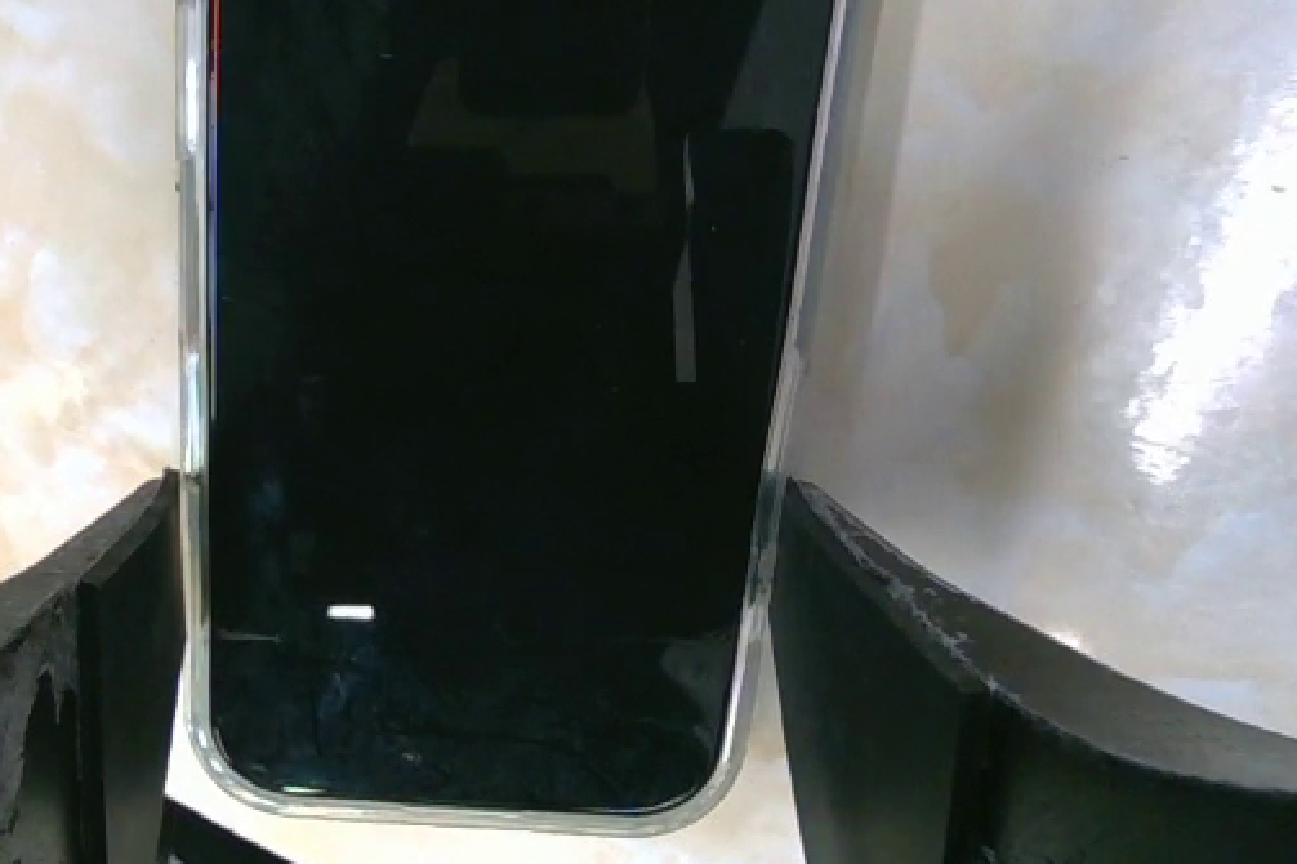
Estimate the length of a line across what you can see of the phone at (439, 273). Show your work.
Physical span ≈ 7.1 cm
Edges: (185, 270), (791, 279)
Span in the image = √((791 - 185)² + (279 - 270)²) = 606 px
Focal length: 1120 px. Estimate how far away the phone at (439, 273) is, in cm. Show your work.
Distance = focal length × physical span / span in the image = 1120 × 7.1 / 606 = 13.1 cm
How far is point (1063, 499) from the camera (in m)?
0.14
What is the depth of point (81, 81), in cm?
17.2
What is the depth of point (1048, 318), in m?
0.13
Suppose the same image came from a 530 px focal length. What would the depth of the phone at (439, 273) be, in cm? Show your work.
Distance = focal length × physical span / span in the image = 530 × 7.1 / 606 = 6.2 cm
